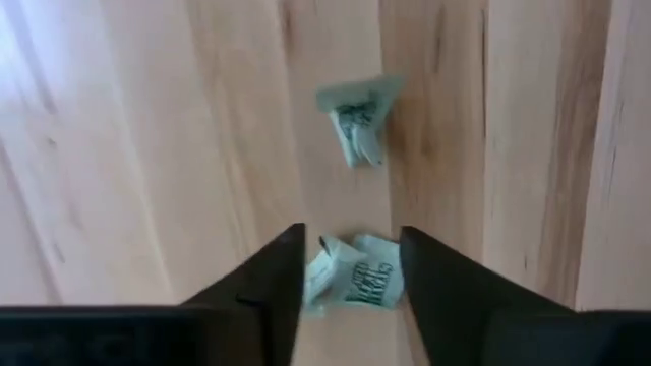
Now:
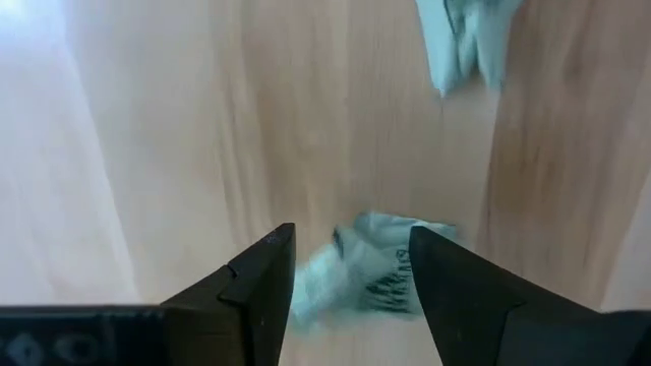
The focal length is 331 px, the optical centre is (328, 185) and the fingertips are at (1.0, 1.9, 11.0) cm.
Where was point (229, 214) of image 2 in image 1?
[233, 242]
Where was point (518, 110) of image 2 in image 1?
[400, 173]
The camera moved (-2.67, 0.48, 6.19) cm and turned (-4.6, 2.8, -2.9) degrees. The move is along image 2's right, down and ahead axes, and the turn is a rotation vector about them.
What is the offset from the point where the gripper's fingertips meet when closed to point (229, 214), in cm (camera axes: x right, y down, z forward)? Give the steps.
Same point in image 1: (233, 242)
Lens distortion: small
With the camera's turn undone = (233, 242) rotated by (4.6, -2.8, 2.9) degrees = (214, 210)
Disparity in x = 214 - 229 = -15 px
Pixels from centre = 214 - 328 = -114 px
Depth = (focal length · move right - pixels from centre · move ahead) / disparity = (331 · (-2.67) - (-114) · 6.19) / (-15) = (-883.77 - (-705.66)) / (-15) = -178.11 / (-15) = 11.9 cm
Right of the camera = (x - centre x) · depth / focal length = (229 - 328) · 11.9 / 331 = -3.6 cm
Down from the camera = (y - centre y) · depth / focal length = (214 - 185) · 11.9 / 331 = 1.0 cm
From the fingertips = (right, down, depth) - fingertips = (-3.6, 1.0, 11.9) - (1.0, 1.9, 11.0) = (-4.6, -0.9, 0.9) cm
Between the fingers? maybe
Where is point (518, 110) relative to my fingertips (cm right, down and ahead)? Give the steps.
Same point in image 1: (400, 173)
Lens distortion: small
With the camera's turn undone = (400, 173) rotated by (4.6, -2.8, 2.9) degrees = (385, 150)
Disparity in x = 385 - 518 = -133 px
Pixels from centre = 385 - 328 = 57 px
Depth = (focal length · move right - pixels from centre · move ahead) / disparity = (331 · (-2.67) - 57 · 6.19) / (-133) = (-883.77 - 352.83) / (-133) = -1236.6 / (-133) = 9.3 cm
Right of the camera = (x - centre x) · depth / focal length = (518 - 328) · 9.3 / 331 = 5.3 cm
Down from the camera = (y - centre y) · depth / focal length = (110 - 185) · 9.3 / 331 = -2.1 cm
From the fingertips = (right, down, depth) - fingertips = (5.3, -2.1, 9.3) - (1.0, 1.9, 11.0) = (4.3, -4.0, -1.7) cm
Between the fingers? no
